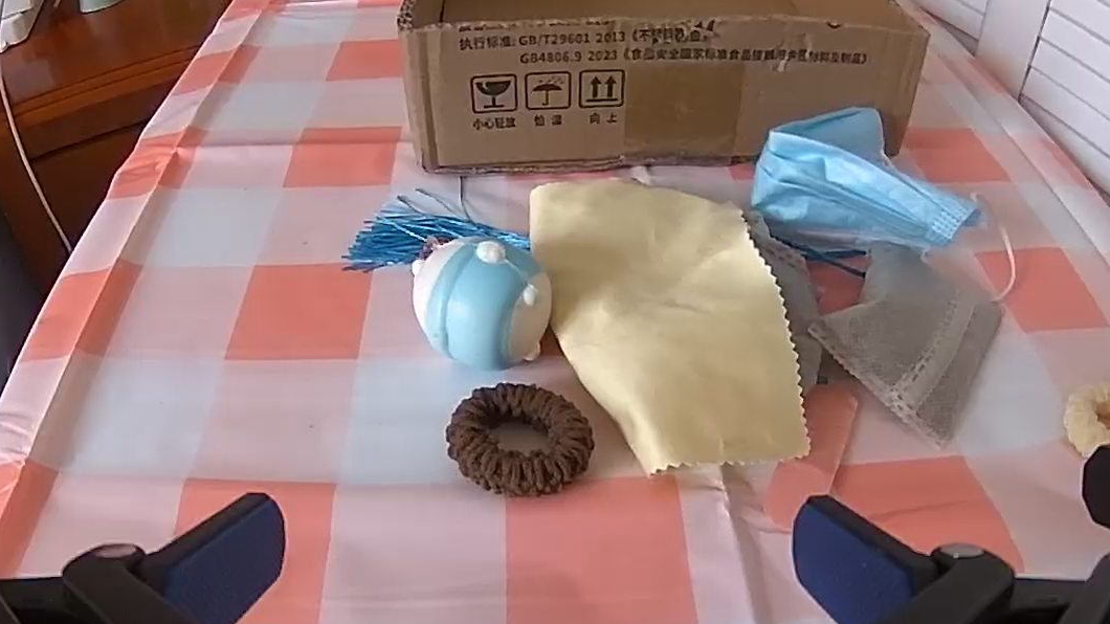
(1) The cream scrunchie located at (1104, 415) is how far from the brown scrunchie located at (482, 457)? A rough figure will do. Tell me briefly.
Solution: 238 millimeters
(2) Does the yellow cloth surpass 61 millimeters in width?
Solution: yes
(3) The brown scrunchie located at (482, 457): how wide? A rough figure will do. Tell me briefly.
Solution: About 46 millimeters, judging by the image.
(4) which is nearer, the brown scrunchie located at (482, 457) or the blue face mask
Tell me briefly.
Solution: Should be the brown scrunchie.
(5) How far off is the cream scrunchie located at (1104, 415) from whoever took this picture? A rough figure will do. Tell me briefly.
Solution: 247 millimeters, roughly.
